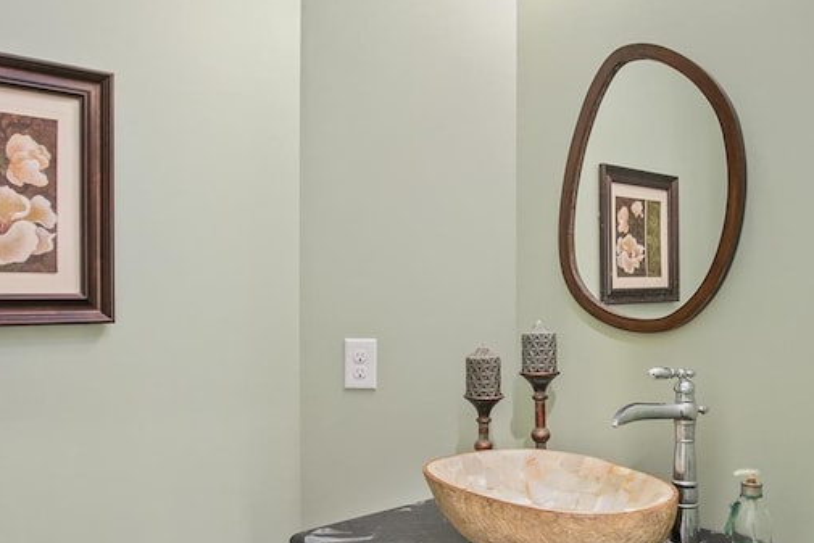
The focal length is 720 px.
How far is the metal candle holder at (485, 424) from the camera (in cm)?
160.0
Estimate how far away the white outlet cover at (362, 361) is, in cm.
173.1
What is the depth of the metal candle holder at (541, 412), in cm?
157.5
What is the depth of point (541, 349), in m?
1.574
